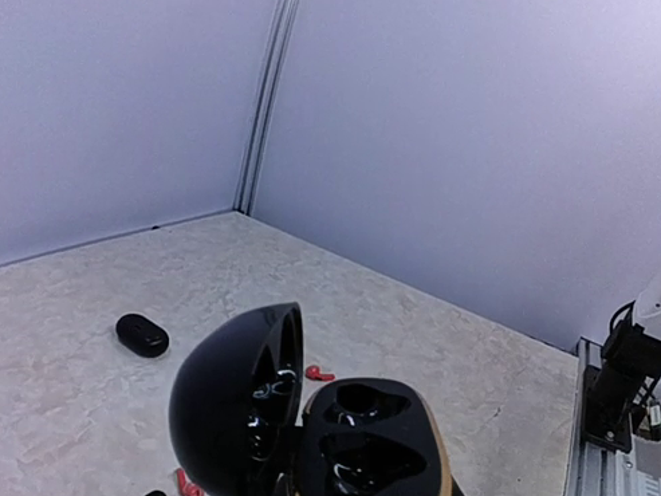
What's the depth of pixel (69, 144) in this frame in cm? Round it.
61 cm
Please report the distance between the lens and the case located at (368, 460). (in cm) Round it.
7 cm
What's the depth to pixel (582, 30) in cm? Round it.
64 cm
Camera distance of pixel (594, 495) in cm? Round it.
38 cm
